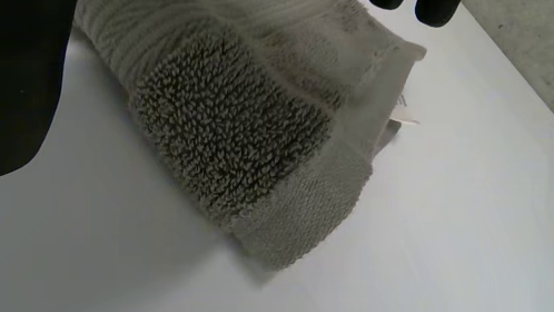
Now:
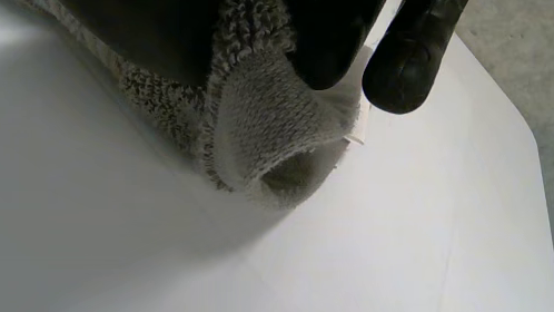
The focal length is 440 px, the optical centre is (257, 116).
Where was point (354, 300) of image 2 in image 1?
out of view
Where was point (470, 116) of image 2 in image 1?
[546, 179]
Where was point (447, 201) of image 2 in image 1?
[530, 280]
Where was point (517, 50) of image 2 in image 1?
out of view
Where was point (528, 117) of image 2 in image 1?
out of view
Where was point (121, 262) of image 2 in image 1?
out of view
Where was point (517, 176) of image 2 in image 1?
out of view
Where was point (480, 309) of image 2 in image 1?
out of view
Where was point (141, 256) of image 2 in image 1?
out of view
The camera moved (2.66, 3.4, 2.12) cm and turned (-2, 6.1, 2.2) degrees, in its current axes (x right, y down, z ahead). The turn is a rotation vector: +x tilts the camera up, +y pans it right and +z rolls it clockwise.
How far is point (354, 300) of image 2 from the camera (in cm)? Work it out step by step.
Same point in image 1: out of view, so can't triangulate
Depth ≈ 16.7 cm
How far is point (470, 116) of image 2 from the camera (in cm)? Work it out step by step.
Same point in image 1: (546, 179)
Lens distortion: small
With the camera's turn undone = (546, 179) rotated by (2, -6.1, -2.2) degrees = (484, 151)
Shift in y = 151 − 116 = 35 px
Pixels from centre = 151 − 116 = 35 px
Depth = (focal length × move down − pixels from centre × move ahead) / shift = (440 × 3.4 − 35 × 2.12) / 35 = (1496 − 74.2) / 35 = 1421.8 / 35 = 40.6 cm
